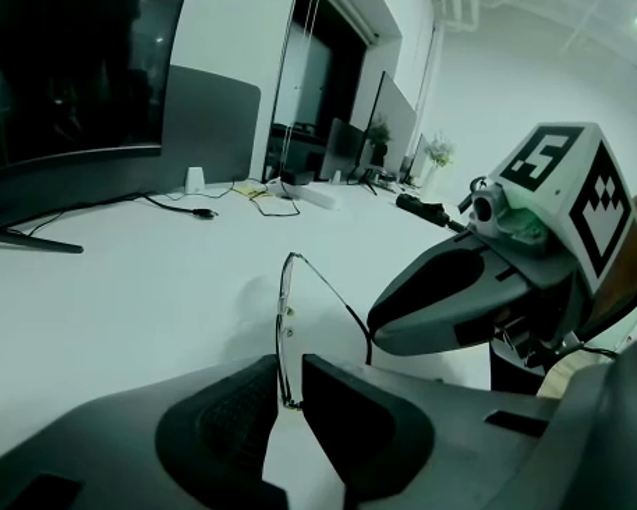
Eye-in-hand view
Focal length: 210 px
camera to point (219, 147) distance pls
A rough figure will do. 16 in
If you stretched a string from point (393, 326) straight to point (279, 213), how long would it be? A rough figure will do. 14 in
the depth at point (420, 375)? A rough figure will do. 7 in
Along the viewing direction, how far away is point (167, 360)? A rough figure will do. 5 in
Camera-to-point (307, 85) range? A rough figure will do. 45 in
